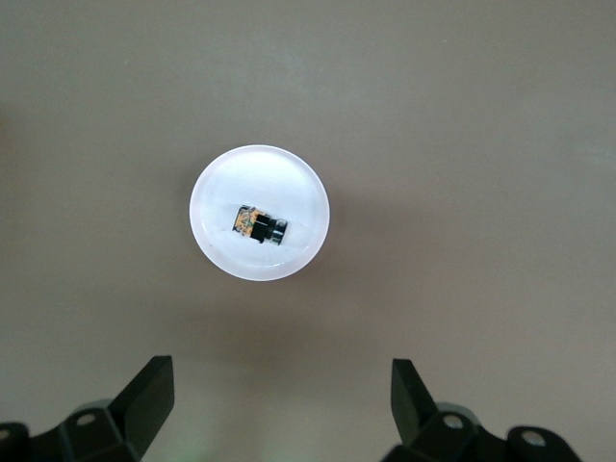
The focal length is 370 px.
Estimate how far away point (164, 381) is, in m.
0.14
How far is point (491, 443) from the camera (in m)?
0.10
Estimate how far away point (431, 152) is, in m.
0.50
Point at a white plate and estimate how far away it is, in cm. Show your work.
Position in the image: (268, 178)
Edge pixels: (190, 213), (328, 213)
Span in pixels = 328 - 190 = 138 px
Actual span ≈ 18.4 cm
Distance = focal length · actual span / span in pixels = 370 · 18.4 / 138 = 49.3 cm
